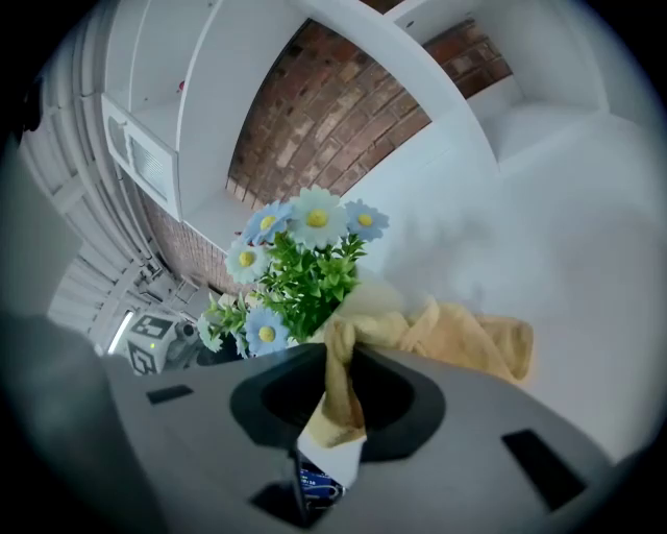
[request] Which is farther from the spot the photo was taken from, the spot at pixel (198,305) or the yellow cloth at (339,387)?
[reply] spot at pixel (198,305)
